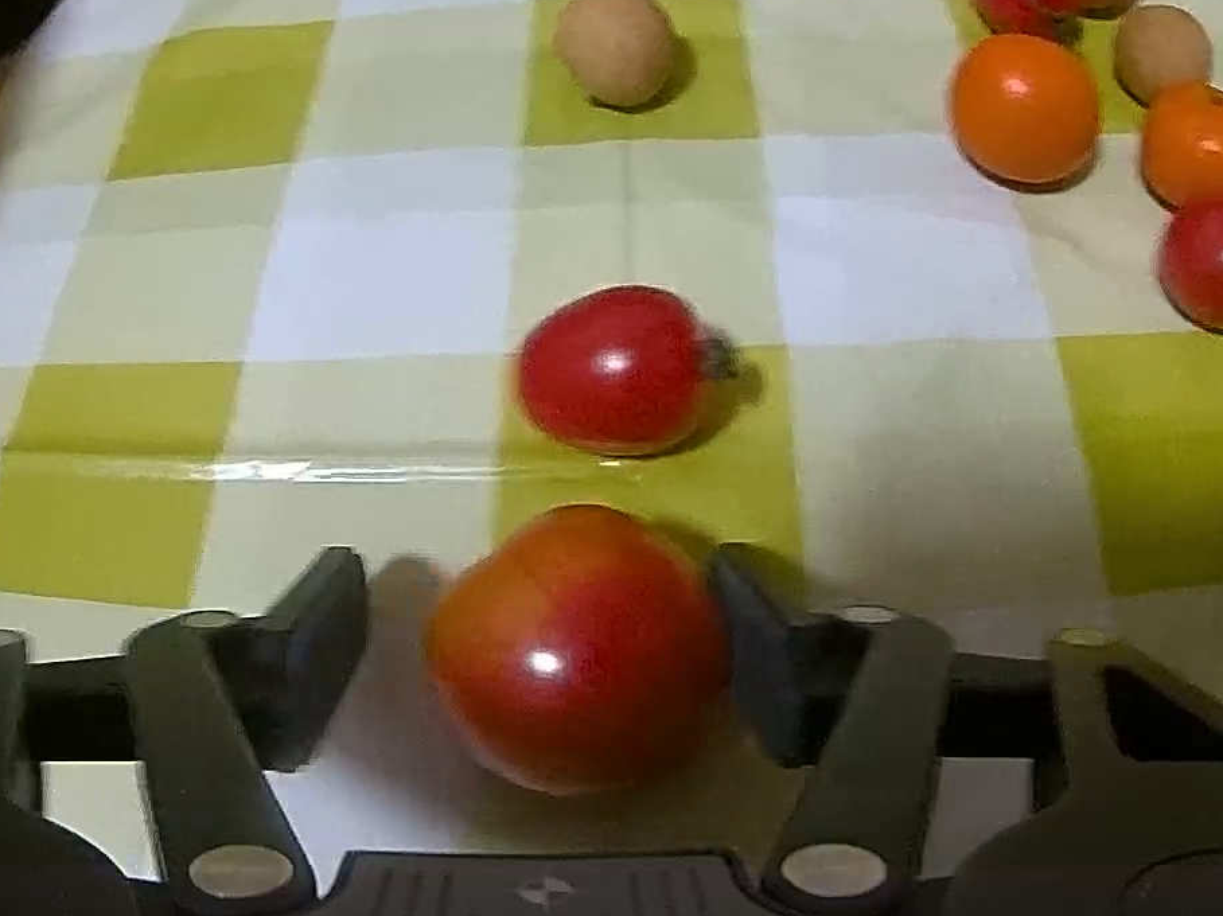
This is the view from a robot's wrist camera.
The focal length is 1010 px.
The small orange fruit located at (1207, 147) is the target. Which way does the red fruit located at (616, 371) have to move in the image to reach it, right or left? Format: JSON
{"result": "right"}

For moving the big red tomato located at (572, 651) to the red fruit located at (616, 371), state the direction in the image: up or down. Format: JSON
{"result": "up"}

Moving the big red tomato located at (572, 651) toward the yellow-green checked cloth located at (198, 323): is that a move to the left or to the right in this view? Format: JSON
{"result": "left"}

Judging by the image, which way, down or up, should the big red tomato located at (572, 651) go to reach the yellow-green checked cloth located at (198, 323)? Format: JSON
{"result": "up"}

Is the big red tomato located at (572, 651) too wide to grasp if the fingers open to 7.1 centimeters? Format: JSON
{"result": false}

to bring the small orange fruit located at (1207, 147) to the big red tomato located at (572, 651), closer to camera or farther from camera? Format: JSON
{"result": "closer"}

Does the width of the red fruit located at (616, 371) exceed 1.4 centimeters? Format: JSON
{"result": true}

